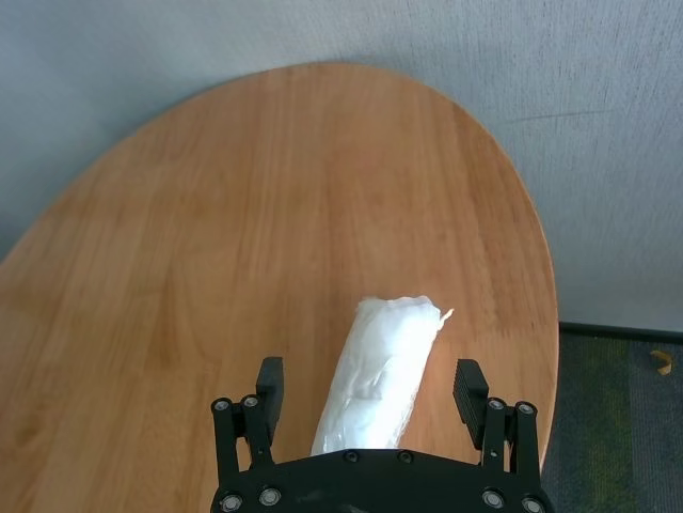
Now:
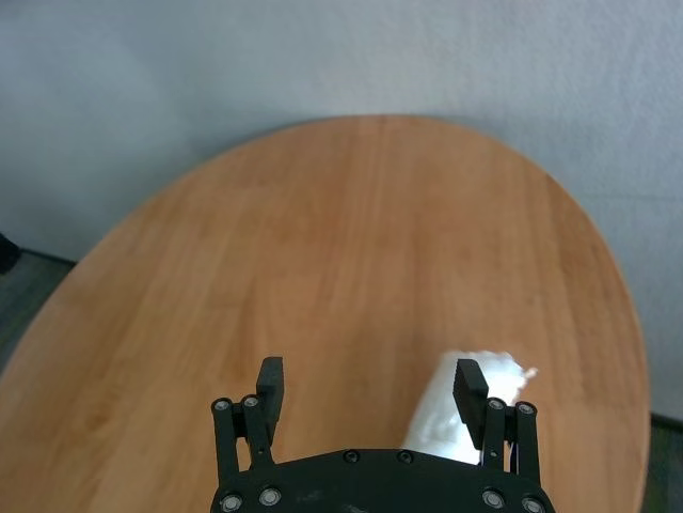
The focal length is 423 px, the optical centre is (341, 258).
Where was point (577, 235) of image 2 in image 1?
[485, 161]
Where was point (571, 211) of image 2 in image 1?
[478, 137]
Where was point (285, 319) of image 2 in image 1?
[205, 295]
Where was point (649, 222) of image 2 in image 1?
[573, 140]
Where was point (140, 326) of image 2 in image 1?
[62, 328]
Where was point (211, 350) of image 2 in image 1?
[135, 340]
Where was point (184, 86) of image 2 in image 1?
[76, 65]
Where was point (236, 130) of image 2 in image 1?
[146, 107]
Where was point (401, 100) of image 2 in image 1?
[304, 47]
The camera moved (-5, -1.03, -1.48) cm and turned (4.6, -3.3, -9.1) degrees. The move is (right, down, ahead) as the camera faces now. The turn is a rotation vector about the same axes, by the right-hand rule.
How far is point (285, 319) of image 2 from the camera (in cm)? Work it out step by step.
In image 1: (205, 295)
Lens distortion: small
Corrected for the turn = (205, 295) rotated by (-4.6, 3.3, 9.1) degrees = (224, 308)
Disparity in x = 224 − 285 = -61 px
Pixels from centre = 224 − 341 = -117 px
Depth = (focal length × move right − pixels from centre × move ahead) / disparity = (423 × (-5) − (-117) × (-1.48)) / (-61) = (-2115 − 173.16) / (-61) = -2288.16 / (-61) = 37.5 cm
